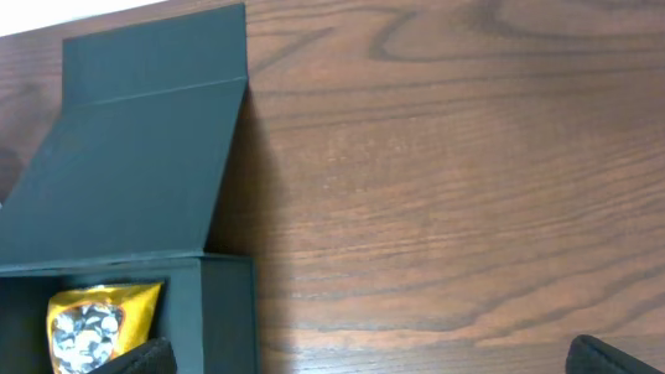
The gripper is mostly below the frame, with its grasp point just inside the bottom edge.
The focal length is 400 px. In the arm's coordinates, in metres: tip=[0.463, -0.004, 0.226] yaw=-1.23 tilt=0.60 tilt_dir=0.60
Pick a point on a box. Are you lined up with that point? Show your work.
Box: at (103, 218)
Where the gripper would land if lowered straight down: (416, 306)
Offset right in the image ≈ -0.234 m
Offset up in the image ≈ 0.067 m
Image right, in the arm's axes = (cos(yaw), sin(yaw)) = (cos(-1.23), sin(-1.23)) = (0.334, -0.942)
Image up, in the arm's axes = (-sin(yaw), cos(yaw)) = (0.942, 0.334)
Move = offset right × image right + offset up × image up = -0.234 × (0.334, -0.942) + 0.067 × (0.942, 0.334) = (-0.015, 0.243) m
Target = tip + move = (0.463, -0.004) + (-0.015, 0.243) = (0.448, 0.239) m
Distance to move = √((-0.015)² + 0.243²) = 0.243 m
Lined up (within 0.02 m)? 0.243 ≥ 0.02, so no
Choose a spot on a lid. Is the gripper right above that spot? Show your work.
Lid: at (114, 197)
Where the gripper would land if lowered straight down: (416, 306)
Offset right in the image ≈ -0.234 m
Offset up in the image ≈ 0.085 m
Image right, in the arm's axes = (cos(yaw), sin(yaw)) = (cos(-1.23), sin(-1.23)) = (0.334, -0.942)
Image up, in the arm's axes = (-sin(yaw), cos(yaw)) = (0.942, 0.334)
Move = offset right × image right + offset up × image up = -0.234 × (0.334, -0.942) + 0.085 × (0.942, 0.334) = (0.002, 0.249) m
Target = tip + move = (0.463, -0.004) + (0.002, 0.249) = (0.465, 0.245) m
Distance to move = √(0.002² + 0.249²) = 0.249 m
Lined up (within 0.02 m)? 0.249 ≥ 0.02, so no
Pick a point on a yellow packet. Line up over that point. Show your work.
Yellow packet: at (100, 315)
Where the gripper would land if lowered straight down: (416, 306)
Offset right in the image ≈ -0.259 m
Offset up in the image ≈ -0.009 m
Image right, in the arm's axes = (cos(yaw), sin(yaw)) = (cos(-1.23), sin(-1.23)) = (0.334, -0.942)
Image up, in the arm's axes = (-sin(yaw), cos(yaw)) = (0.942, 0.334)
Move = offset right × image right + offset up × image up = -0.259 × (0.334, -0.942) + (-0.009) × (0.942, 0.334) = (-0.095, 0.241) m
Target = tip + move = (0.463, -0.004) + (-0.095, 0.241) = (0.368, 0.237) m
Distance to move = √((-0.095)² + 0.241²) = 0.259 m
Already lined up (within 0.02 m)? 0.259 ≥ 0.02, so no
